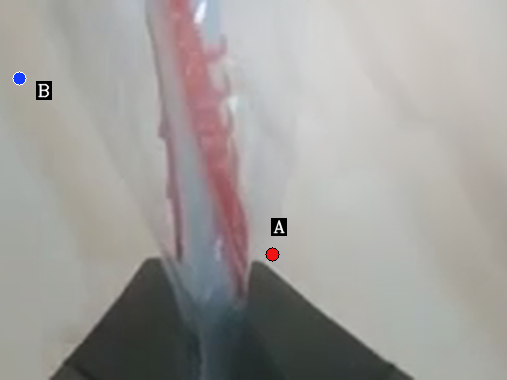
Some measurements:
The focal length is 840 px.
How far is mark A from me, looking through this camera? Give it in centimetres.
around 30.6 cm
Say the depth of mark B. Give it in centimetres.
around 29.7 cm
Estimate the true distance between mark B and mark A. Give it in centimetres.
around 11.1 cm
